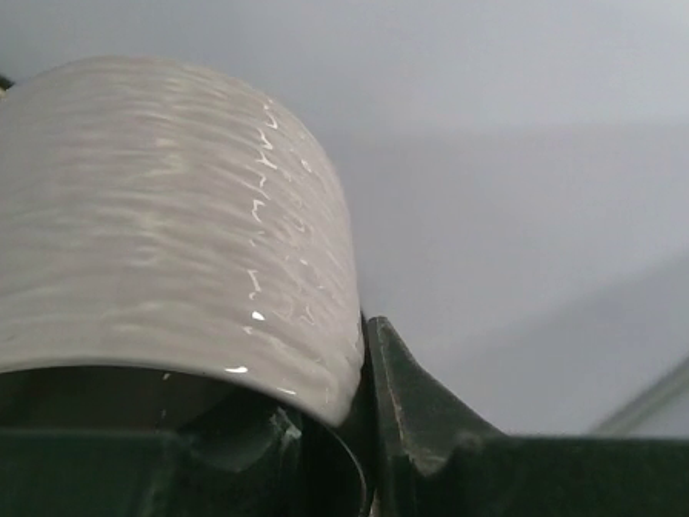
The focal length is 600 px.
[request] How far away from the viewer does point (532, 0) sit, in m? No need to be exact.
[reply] 0.65
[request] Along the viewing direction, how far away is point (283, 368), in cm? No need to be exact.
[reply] 9
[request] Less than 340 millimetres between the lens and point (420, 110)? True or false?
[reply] false
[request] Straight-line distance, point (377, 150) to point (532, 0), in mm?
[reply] 242
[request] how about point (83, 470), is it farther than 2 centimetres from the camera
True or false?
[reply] true
